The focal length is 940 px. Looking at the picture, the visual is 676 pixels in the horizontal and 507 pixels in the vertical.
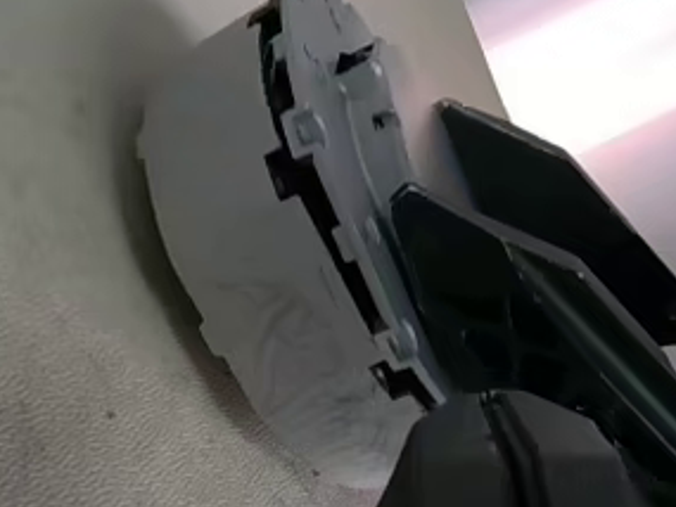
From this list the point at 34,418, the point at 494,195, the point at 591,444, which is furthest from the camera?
the point at 494,195

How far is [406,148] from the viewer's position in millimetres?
174

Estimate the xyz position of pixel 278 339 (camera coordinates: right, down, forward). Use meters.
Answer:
(-0.011, 0.016, 0.173)

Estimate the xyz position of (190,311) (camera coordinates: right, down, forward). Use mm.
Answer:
(-28, 12, 186)

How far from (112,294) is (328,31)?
0.064 m

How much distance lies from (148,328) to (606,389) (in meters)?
0.081

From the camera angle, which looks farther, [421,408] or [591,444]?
[421,408]

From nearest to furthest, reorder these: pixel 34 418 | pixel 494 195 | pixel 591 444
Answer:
pixel 591 444 < pixel 34 418 < pixel 494 195

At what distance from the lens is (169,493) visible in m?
0.160

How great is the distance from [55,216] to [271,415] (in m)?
0.054

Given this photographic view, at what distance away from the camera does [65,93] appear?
0.610ft

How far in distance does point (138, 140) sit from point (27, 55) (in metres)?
0.025

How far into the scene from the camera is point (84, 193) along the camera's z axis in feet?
0.575

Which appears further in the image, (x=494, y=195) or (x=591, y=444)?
(x=494, y=195)

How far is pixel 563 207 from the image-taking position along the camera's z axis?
0.196m

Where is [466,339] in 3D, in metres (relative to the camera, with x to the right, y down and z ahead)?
(0.022, 0.015, 0.160)

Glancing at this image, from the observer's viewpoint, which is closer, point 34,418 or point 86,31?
point 34,418

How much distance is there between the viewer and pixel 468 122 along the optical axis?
199mm

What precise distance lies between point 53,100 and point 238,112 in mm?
37

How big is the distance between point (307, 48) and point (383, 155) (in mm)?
24

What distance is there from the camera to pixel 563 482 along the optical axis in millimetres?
71

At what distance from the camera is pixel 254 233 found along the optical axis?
0.169 metres

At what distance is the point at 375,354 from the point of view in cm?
16.3
